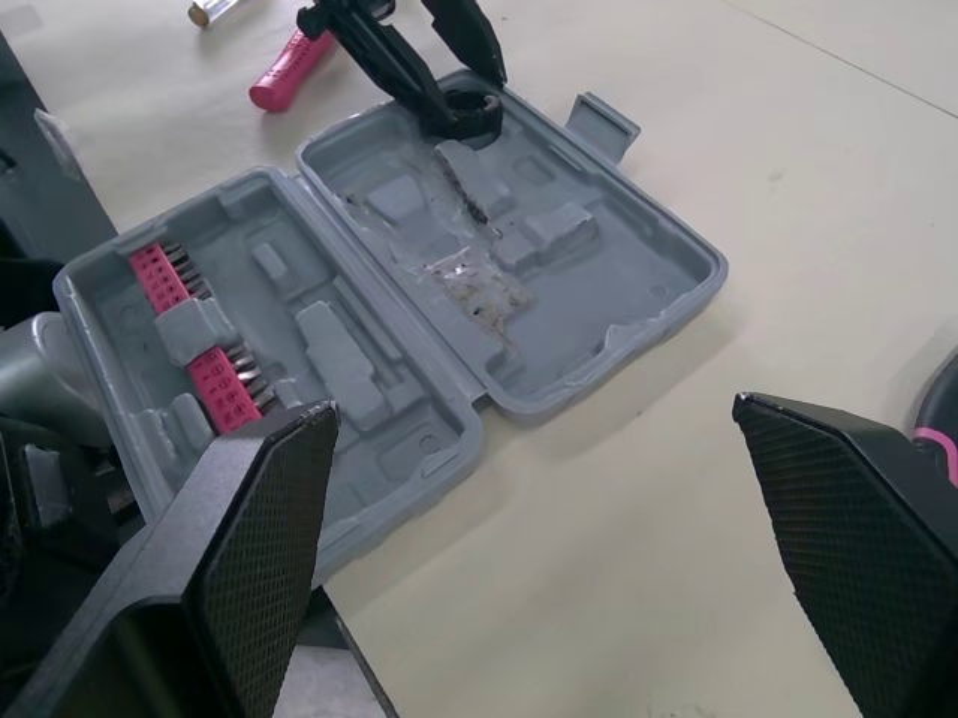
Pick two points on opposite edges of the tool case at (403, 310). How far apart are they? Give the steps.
Physical size ≈ 24.7 cm
Edges: (123, 460), (635, 187)
Size in the image = √((635 - 123)² + (460 - 187)²) = 580 px
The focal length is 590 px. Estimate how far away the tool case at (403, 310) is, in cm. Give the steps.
Distance = focal length × physical size / size in the image = 590 × 24.7 / 580 = 25.1 cm
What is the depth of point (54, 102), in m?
0.382
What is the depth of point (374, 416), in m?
0.230
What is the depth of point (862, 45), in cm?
36.5
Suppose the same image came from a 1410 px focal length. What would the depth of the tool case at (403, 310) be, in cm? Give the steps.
Distance = focal length × physical size / size in the image = 1410 × 24.7 / 580 = 60.0 cm
